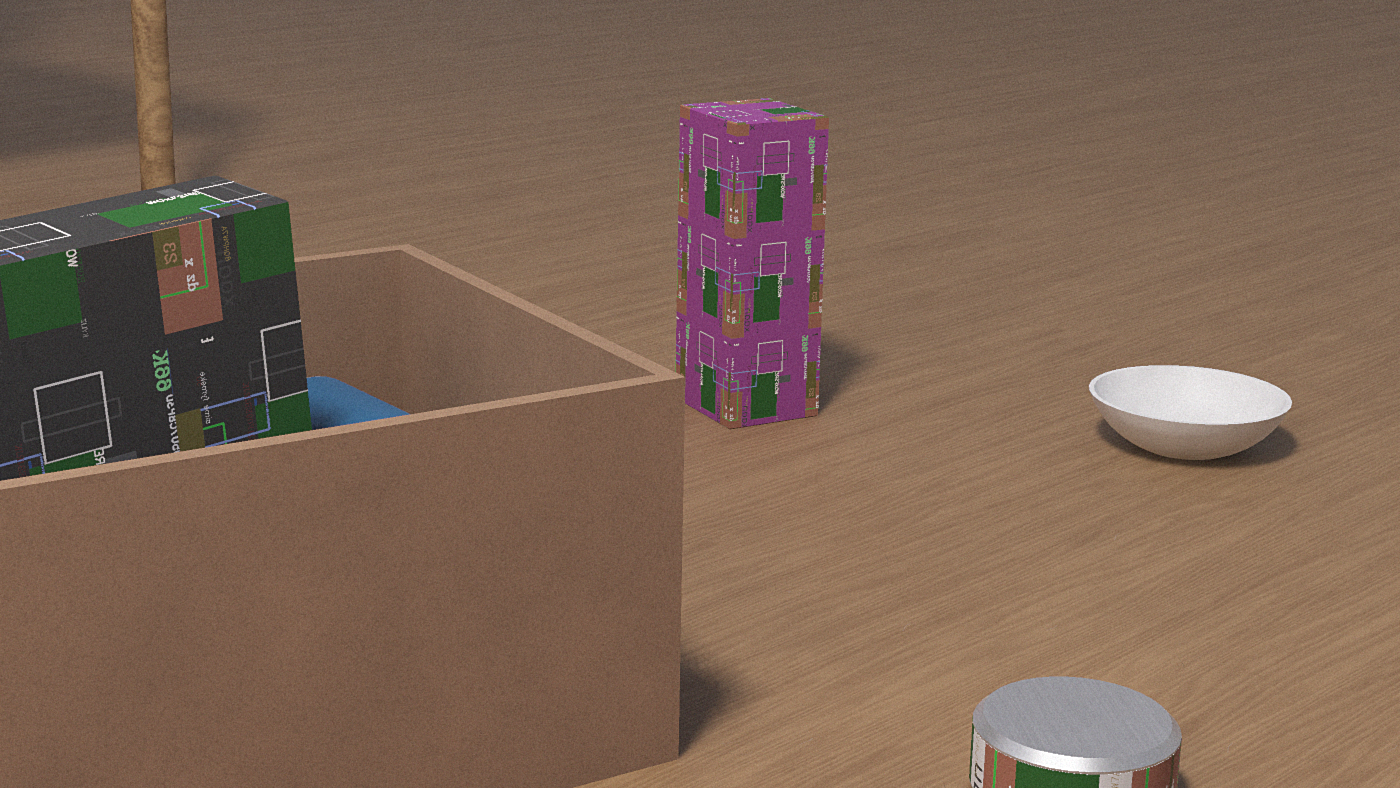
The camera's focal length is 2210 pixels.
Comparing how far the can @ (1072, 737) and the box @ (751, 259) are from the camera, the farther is the box.
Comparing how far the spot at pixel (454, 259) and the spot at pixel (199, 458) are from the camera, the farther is the spot at pixel (454, 259).
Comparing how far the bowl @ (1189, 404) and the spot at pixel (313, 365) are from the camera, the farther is the bowl @ (1189, 404).
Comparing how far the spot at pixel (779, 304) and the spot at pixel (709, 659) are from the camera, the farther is the spot at pixel (779, 304).
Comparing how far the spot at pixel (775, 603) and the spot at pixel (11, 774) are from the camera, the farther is the spot at pixel (775, 603).
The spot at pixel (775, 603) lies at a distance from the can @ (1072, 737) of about 247 mm.
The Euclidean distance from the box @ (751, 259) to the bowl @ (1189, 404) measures 296 mm.
